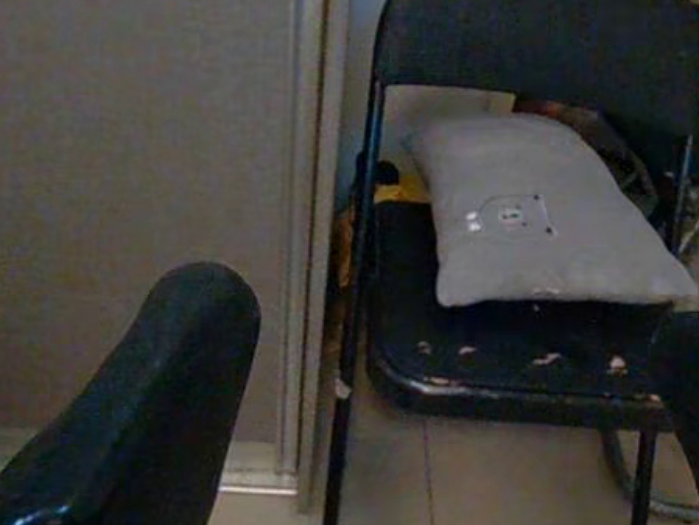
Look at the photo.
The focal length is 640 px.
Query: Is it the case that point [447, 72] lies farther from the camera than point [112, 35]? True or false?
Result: true
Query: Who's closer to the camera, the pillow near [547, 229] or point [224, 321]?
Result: point [224, 321]
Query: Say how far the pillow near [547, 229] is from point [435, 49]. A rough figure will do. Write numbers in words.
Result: two hundred forty-four millimetres
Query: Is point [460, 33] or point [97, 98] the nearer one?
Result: point [97, 98]
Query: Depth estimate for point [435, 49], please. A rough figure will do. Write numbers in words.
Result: seven hundred twenty millimetres
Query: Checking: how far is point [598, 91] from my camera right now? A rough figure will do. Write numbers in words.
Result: seven hundred thirty-nine millimetres
